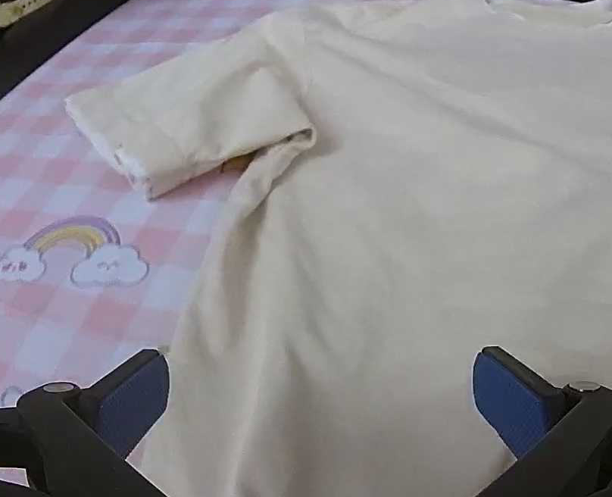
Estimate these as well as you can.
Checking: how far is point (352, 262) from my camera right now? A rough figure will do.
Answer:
Around 27 cm.
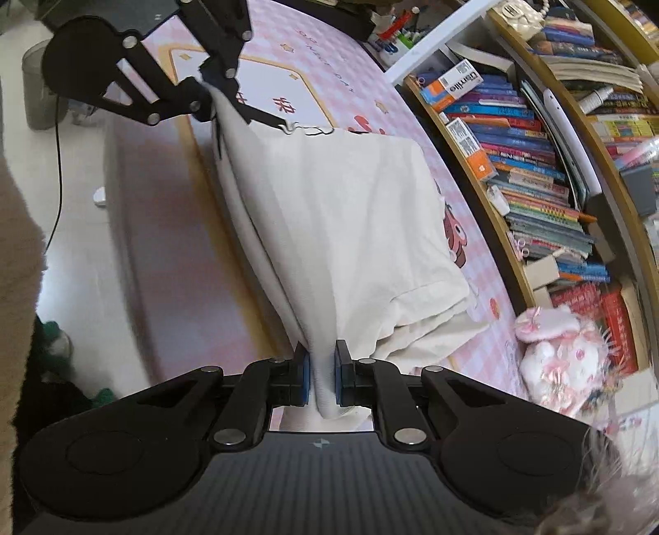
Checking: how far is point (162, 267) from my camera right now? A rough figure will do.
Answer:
Around 16 cm.
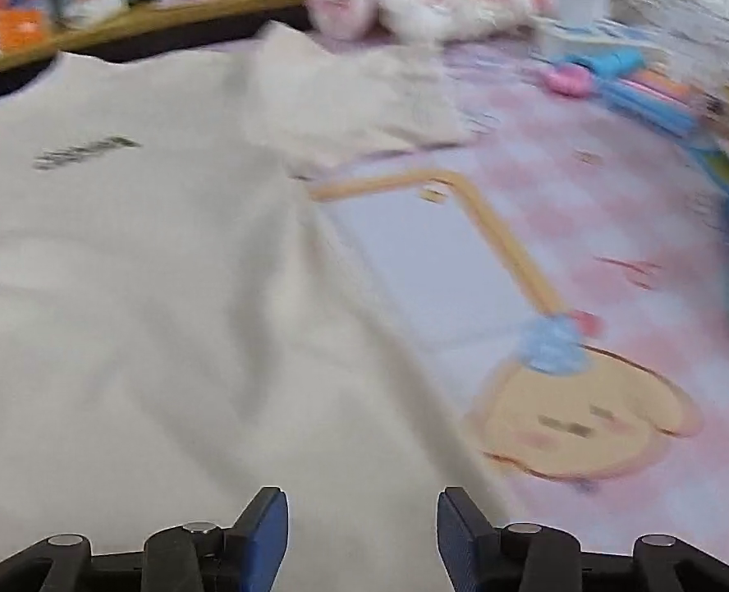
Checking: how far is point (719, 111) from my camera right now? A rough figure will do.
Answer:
Around 42 cm.
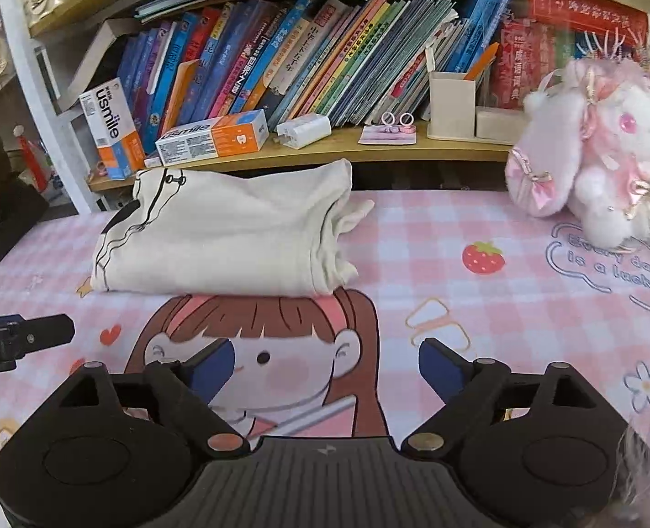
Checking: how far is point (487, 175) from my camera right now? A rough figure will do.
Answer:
Around 36 cm.
